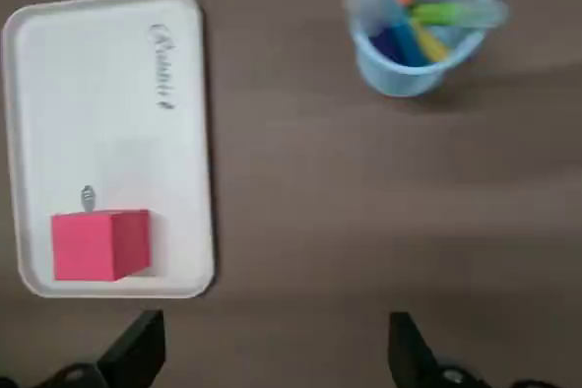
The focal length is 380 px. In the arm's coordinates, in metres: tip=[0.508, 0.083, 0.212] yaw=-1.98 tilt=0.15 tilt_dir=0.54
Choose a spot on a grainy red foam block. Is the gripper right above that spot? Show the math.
Grainy red foam block: at (98, 246)
Going straight down, the gripper lands at: (321, 237)
Gap right in the picture ≈ -0.192 m
Gap up in the picture ≈ -0.003 m
Picture right, in the arm's axes = (cos(yaw), sin(yaw)) = (cos(-1.98), sin(-1.98)) = (-0.398, -0.917)
Picture up, in the arm's axes = (-sin(yaw), cos(yaw)) = (0.917, -0.398)
Move = gap right × picture right + gap up × picture up = -0.192 × (-0.398, -0.917) + (-0.003) × (0.917, -0.398) = (0.074, 0.177) m
New position = tip + move = (0.508, 0.083) + (0.074, 0.177) = (0.582, 0.260) m
Distance to move = √(0.074² + 0.177²) = 0.192 m
Lined up (within 0.02 m)? 0.192 ≥ 0.02, so no
